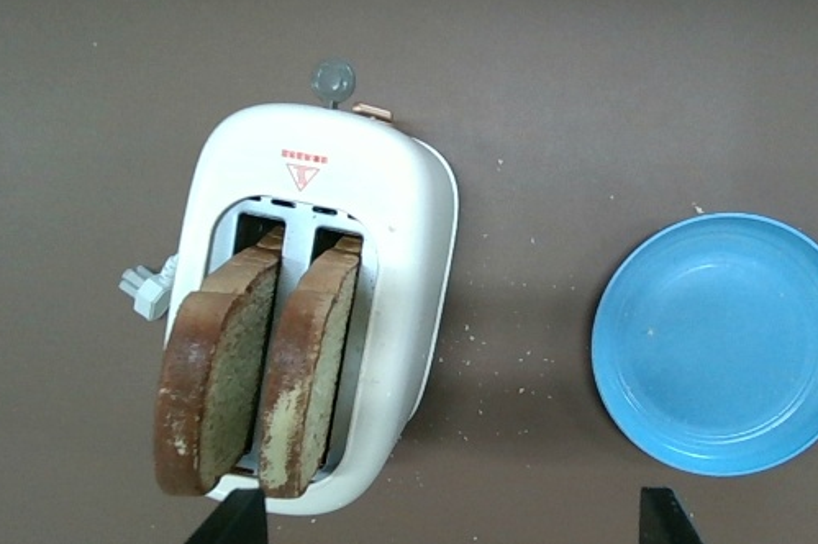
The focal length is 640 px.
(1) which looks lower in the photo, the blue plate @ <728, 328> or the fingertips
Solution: The fingertips.
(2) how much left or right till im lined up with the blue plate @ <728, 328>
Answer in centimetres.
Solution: Right: 18.7 cm.
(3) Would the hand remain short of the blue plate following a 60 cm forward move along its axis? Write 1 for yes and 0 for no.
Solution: 0
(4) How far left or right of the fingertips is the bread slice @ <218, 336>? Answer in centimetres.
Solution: Left: 10.5 cm.
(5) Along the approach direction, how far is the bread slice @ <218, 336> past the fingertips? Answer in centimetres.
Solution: Approx. 10.2 cm.
